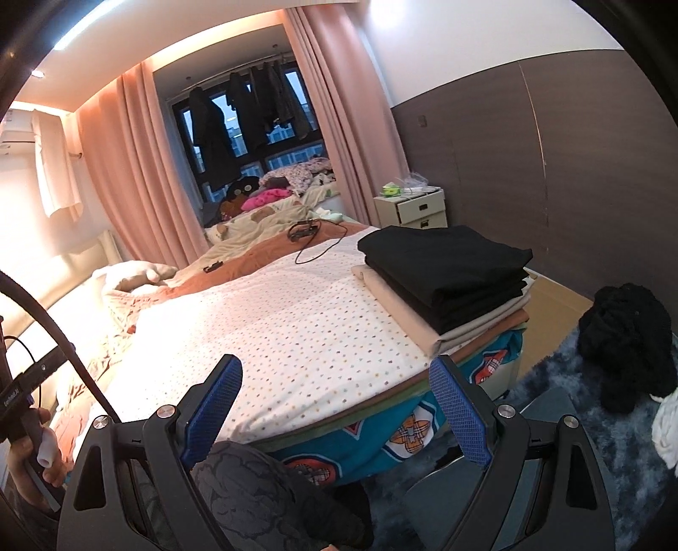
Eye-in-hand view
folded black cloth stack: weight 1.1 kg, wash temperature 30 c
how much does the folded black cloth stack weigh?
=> 1.1 kg
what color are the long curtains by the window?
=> the curtains are pink.
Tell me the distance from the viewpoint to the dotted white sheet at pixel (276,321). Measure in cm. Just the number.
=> 73.3
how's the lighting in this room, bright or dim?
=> bright, with warm indoor lights
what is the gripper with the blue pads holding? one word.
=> nothing
